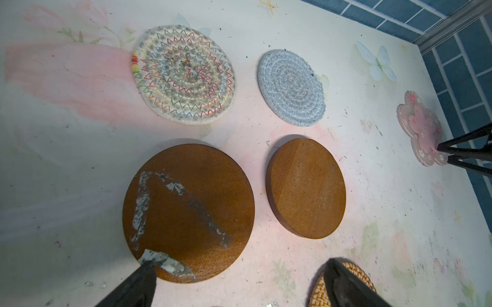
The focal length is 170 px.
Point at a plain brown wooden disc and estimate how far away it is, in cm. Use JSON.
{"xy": [193, 224], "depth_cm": 14.6}
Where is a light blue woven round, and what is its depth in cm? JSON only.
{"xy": [291, 87], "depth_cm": 23.3}
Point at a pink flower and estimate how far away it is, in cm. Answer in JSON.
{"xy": [40, 15], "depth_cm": 14.3}
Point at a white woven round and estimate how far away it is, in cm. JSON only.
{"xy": [182, 67], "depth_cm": 17.8}
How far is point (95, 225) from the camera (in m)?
0.126
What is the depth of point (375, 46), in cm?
35.8
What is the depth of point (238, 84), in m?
0.207
